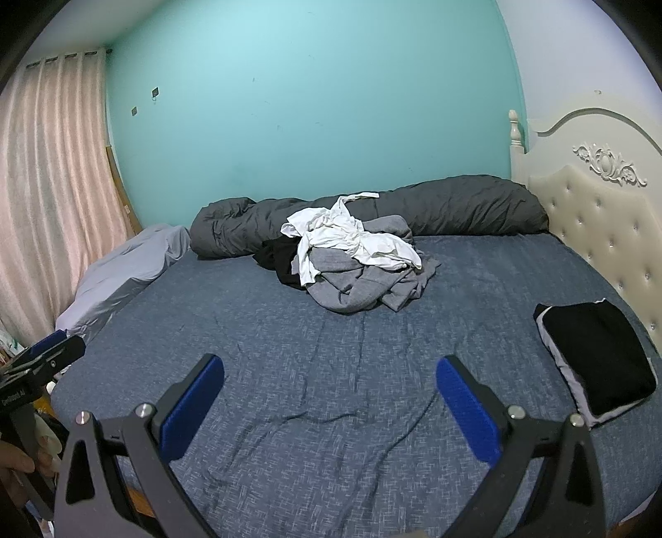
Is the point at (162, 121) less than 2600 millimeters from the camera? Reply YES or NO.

YES

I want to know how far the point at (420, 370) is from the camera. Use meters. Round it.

0.50 meters from the camera.

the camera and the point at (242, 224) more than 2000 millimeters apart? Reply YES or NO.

NO

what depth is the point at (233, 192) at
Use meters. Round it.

It's 1.41 meters away.

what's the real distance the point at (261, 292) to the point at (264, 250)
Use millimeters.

Approximately 230 millimeters.

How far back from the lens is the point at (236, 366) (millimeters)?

Roughly 589 millimeters.

